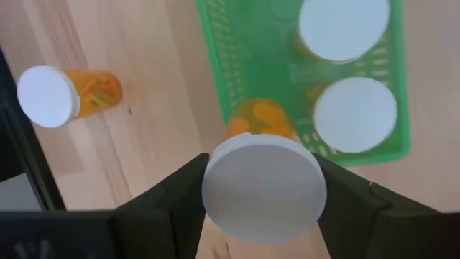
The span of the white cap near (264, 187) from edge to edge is 0.042 m.
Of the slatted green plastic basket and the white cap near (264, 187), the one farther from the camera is the slatted green plastic basket.
